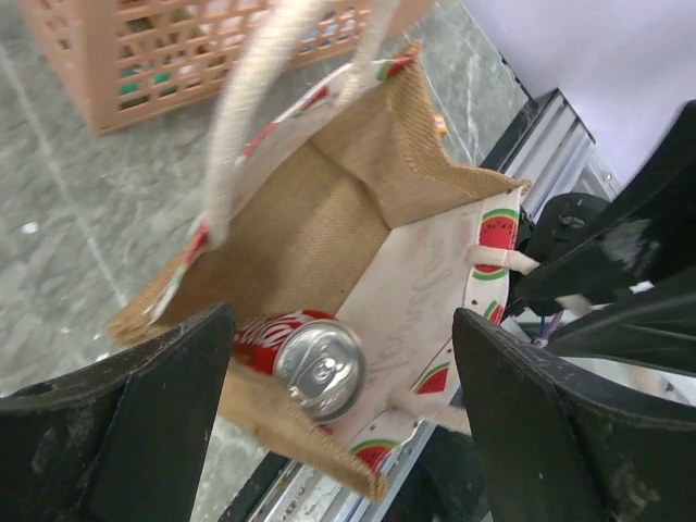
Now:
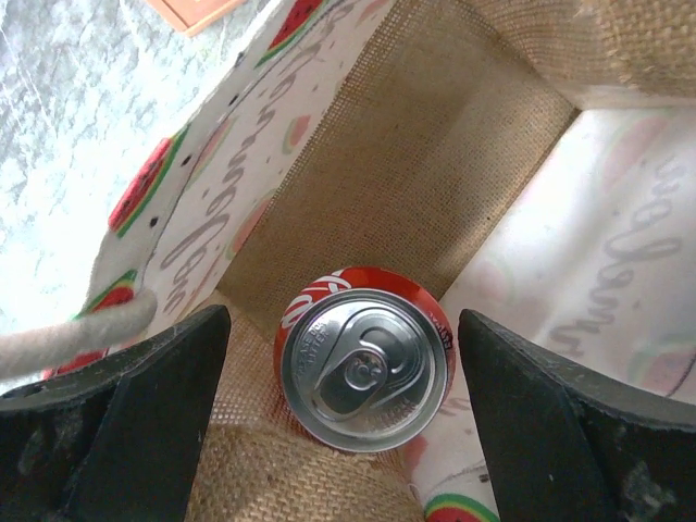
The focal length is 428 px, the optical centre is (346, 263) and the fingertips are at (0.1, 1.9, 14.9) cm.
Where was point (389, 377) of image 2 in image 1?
[335, 375]
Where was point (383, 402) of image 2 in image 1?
[333, 391]
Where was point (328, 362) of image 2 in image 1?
[302, 370]
